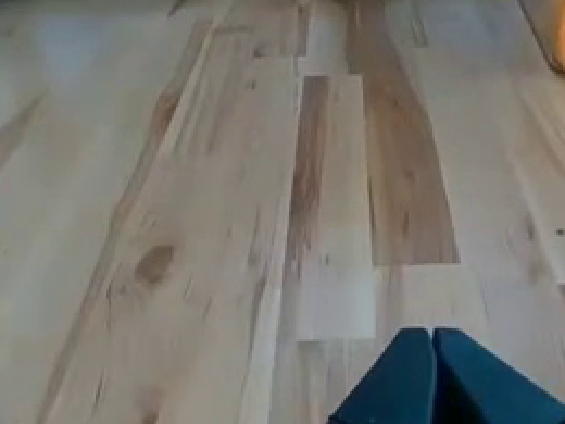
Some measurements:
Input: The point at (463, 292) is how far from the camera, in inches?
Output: ~12.8 in
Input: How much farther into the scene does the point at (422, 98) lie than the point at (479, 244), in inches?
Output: ~5.6 in
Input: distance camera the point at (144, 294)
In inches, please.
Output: ~13.8 in
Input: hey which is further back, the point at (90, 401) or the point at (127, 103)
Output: the point at (127, 103)
